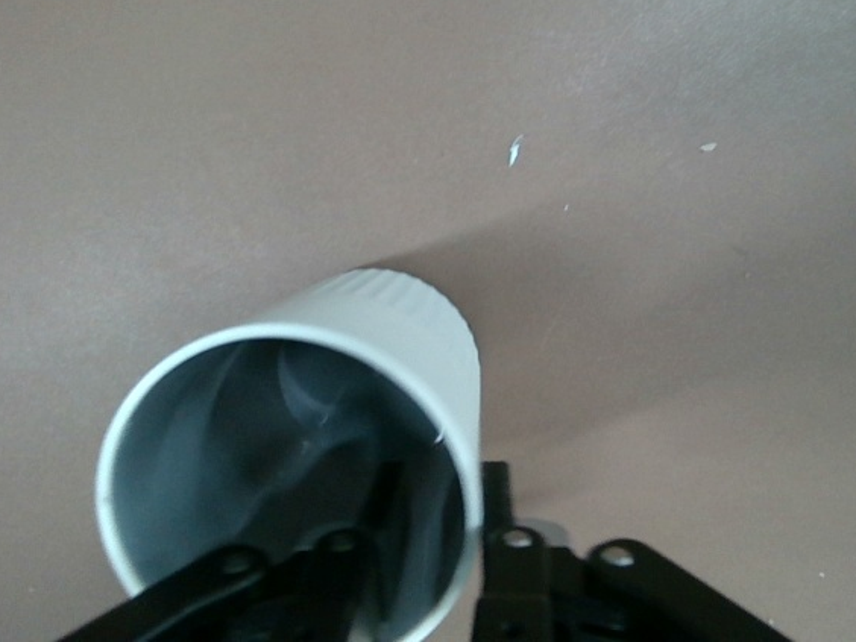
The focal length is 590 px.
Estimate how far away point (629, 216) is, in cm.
20.4
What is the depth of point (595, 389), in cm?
21.4
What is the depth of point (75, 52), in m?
0.199
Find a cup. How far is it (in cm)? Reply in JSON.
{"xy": [257, 437], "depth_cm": 18.1}
